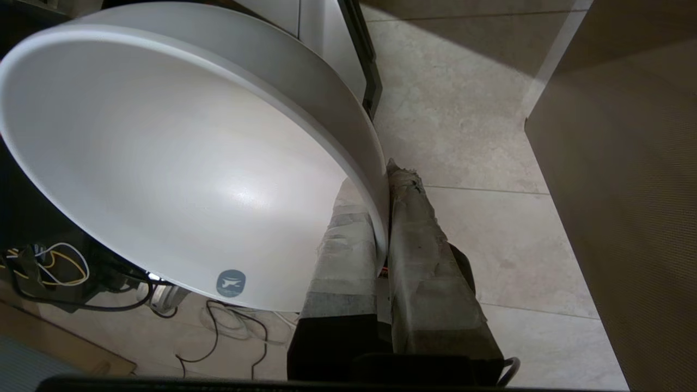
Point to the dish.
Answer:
(179, 164)

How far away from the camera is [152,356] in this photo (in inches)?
61.62

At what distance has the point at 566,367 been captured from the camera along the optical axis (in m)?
0.978

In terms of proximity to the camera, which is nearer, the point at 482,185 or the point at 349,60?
the point at 349,60

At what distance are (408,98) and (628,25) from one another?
0.367 metres

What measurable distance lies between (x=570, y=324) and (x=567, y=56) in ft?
2.248

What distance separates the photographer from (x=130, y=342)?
5.075 feet

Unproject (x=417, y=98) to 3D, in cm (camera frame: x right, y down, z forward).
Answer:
(13.5, -19.9, 70.2)

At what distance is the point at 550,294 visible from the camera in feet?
2.828

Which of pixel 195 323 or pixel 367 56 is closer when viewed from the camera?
pixel 367 56

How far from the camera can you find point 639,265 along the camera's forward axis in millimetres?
252

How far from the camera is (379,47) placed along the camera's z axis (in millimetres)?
673

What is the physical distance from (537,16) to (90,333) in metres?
2.040

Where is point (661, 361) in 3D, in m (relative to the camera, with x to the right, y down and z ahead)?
(0.186, 0.097, 0.211)

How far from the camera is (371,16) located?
0.650m

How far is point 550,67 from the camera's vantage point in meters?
0.607

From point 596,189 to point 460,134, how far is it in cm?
39.6

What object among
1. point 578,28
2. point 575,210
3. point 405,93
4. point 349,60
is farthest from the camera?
point 405,93
